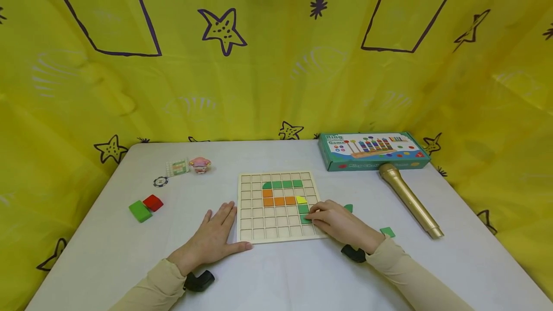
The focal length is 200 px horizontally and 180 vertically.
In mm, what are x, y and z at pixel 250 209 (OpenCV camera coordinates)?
(-59, 153, 529)

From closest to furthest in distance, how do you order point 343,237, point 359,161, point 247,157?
point 343,237, point 359,161, point 247,157

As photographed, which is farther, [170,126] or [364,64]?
[170,126]

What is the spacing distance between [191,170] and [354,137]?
0.531m

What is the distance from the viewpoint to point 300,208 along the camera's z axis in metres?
0.532

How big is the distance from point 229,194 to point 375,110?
0.545 metres

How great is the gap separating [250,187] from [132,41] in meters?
0.464

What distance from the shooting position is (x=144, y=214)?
50.3 centimetres

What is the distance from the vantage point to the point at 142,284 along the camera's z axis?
1.130 feet

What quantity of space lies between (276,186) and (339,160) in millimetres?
203

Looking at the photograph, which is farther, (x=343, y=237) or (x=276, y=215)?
(x=276, y=215)

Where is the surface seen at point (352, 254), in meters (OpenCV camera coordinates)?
(0.168, 0.229, 0.429)

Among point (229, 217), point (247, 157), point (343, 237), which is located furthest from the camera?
point (247, 157)

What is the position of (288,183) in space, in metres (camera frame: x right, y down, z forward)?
(0.044, 0.089, 0.586)

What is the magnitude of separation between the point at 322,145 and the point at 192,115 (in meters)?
0.429

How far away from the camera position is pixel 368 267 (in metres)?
0.431

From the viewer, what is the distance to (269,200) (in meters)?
0.547

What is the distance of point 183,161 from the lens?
0.646 m

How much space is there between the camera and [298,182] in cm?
59.1

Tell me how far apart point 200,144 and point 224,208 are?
30.3cm

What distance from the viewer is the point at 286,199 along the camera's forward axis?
0.552 m

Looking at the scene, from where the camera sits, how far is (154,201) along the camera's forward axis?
1.692 ft

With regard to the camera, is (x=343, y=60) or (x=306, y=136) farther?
(x=306, y=136)
